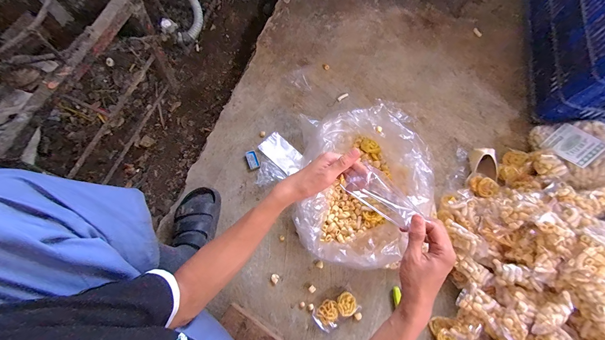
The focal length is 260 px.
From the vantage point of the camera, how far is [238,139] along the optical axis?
0.789 m

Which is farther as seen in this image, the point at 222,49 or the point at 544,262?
the point at 222,49

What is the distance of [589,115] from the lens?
0.691 m

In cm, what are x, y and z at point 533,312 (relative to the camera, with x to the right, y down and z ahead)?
(47.5, 29.3, 53.9)

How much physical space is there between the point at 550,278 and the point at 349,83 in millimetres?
689

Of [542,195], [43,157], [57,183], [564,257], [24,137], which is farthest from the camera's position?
[43,157]

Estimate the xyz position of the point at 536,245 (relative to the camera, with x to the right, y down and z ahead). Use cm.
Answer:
(50.8, 16.3, 56.9)

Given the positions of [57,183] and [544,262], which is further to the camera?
[544,262]

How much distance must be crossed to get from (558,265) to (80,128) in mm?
1377

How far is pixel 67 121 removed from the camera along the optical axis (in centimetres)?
87.6

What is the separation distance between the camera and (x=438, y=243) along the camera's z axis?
0.366 metres

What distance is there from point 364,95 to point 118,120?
2.670 feet

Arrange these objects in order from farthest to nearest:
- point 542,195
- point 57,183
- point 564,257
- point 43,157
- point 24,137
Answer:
point 43,157, point 542,195, point 564,257, point 24,137, point 57,183

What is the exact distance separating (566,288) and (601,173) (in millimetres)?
317

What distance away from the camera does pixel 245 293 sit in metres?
0.656

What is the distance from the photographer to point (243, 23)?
40.18 inches

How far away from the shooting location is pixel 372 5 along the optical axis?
3.079 feet

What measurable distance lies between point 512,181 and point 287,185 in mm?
649

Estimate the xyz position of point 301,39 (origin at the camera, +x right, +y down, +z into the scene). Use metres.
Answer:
(-0.003, -0.448, 0.896)

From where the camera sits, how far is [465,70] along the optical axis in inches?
33.29

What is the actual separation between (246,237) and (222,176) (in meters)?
0.379

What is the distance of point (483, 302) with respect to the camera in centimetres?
57.8

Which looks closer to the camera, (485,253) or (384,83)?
(485,253)
